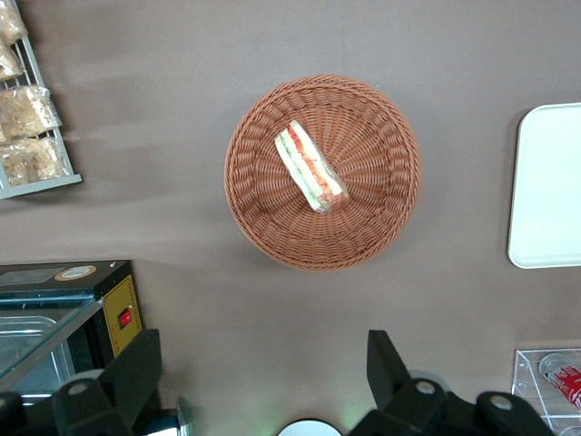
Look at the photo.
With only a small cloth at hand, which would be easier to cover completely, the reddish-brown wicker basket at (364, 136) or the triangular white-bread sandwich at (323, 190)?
The triangular white-bread sandwich.
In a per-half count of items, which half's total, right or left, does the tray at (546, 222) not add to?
Left.
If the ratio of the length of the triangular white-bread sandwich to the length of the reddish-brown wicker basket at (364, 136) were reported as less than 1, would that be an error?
No.
